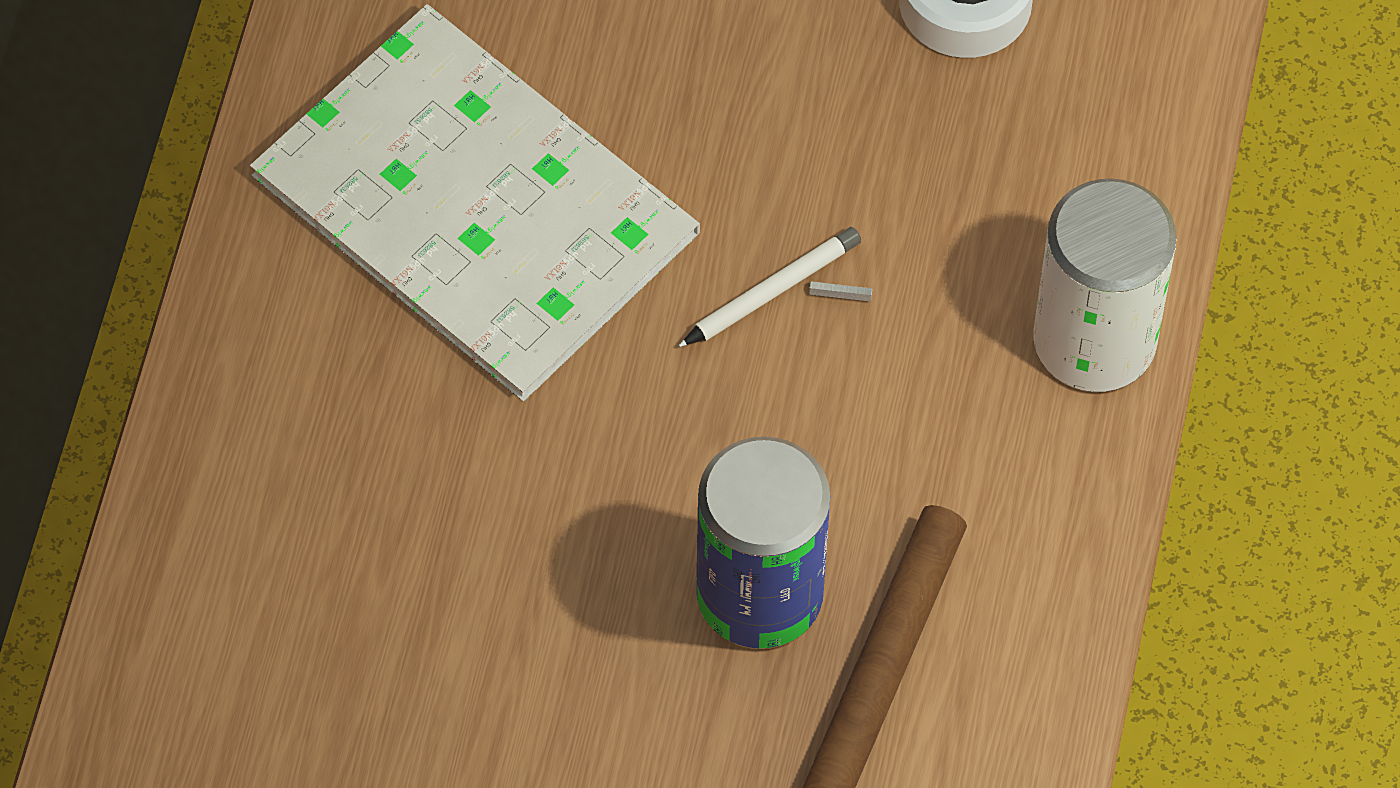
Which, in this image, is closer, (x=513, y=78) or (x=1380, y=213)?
(x=513, y=78)

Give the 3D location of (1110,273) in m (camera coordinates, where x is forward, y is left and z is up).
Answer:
(2.654, -0.209, 0.061)

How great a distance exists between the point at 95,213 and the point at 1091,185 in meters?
0.94

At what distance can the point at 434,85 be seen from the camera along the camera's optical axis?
2.83 metres

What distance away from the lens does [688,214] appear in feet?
9.17

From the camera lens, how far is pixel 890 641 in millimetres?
2666

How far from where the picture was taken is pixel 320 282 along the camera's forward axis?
2.79 m

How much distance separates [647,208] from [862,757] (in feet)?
1.12

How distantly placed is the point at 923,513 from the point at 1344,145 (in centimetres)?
93.9

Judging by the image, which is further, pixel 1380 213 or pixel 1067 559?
pixel 1380 213

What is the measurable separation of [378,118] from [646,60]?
0.15 metres

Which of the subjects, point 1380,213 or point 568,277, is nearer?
point 568,277

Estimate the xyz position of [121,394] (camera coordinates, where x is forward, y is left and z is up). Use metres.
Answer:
(3.462, 0.385, 0.000)

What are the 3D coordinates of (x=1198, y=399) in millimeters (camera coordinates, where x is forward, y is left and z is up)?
(3466, -332, -4)

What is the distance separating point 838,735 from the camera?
2643 millimetres

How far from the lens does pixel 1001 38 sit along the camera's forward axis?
283.9cm

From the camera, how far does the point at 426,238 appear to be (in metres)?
2.79

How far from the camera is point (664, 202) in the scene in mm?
2796

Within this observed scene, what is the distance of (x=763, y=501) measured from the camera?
8.510 feet

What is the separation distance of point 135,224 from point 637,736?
96.5 centimetres

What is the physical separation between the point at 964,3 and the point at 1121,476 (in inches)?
11.09
